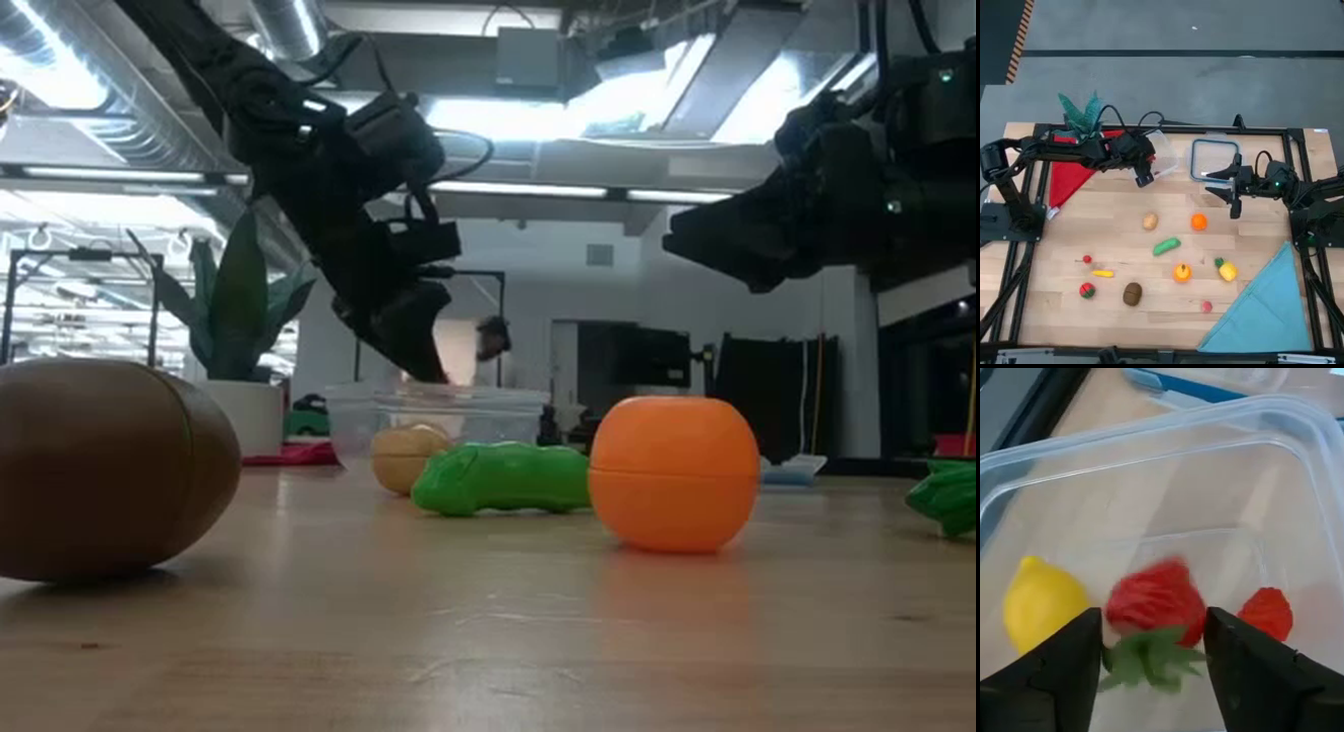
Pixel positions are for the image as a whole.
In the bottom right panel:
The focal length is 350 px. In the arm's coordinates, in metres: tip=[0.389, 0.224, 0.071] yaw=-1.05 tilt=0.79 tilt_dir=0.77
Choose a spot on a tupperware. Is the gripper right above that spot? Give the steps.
Tupperware: at (1335, 507)
Going straight down, the gripper lands at: (1158, 627)
Offset right in the image ≈ 0.062 m
Offset up in the image ≈ 0.038 m
Image right, in the arm's axes = (cos(yaw), sin(yaw)) = (cos(-1.05), sin(-1.05)) = (0.498, -0.867)
Image up, in the arm's axes = (-sin(yaw), cos(yaw)) = (0.867, 0.498)
Move = offset right × image right + offset up × image up = 0.062 × (0.498, -0.867) + 0.038 × (0.867, 0.498) = (0.064, -0.035) m
New position = tip + move = (0.389, 0.224) + (0.064, -0.035) = (0.453, 0.189) m
Length of the move = √(0.064² + (-0.035)²) = 0.073 m
Lined up (within 0.02 m)? 0.073 ≥ 0.02, so no
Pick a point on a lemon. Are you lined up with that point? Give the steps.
Lemon: at (1041, 600)
Going straight down, the gripper lands at: (1158, 627)
Offset right in the image ≈ -0.057 m
Offset up in the image ≈ 0.023 m
Image right, in the arm's axes = (cos(yaw), sin(yaw)) = (cos(-1.05), sin(-1.05)) = (0.498, -0.867)
Image up, in the arm's axes = (-sin(yaw), cos(yaw)) = (0.867, 0.498)
Move = offset right × image right + offset up × image up = -0.057 × (0.498, -0.867) + 0.023 × (0.867, 0.498) = (-0.008, 0.061) m
New position = tip + move = (0.389, 0.224) + (-0.008, 0.061) = (0.381, 0.285) m
Length of the move = √((-0.008)² + 0.061²) = 0.062 m
Lined up (within 0.02 m)? 0.062 ≥ 0.02, so no
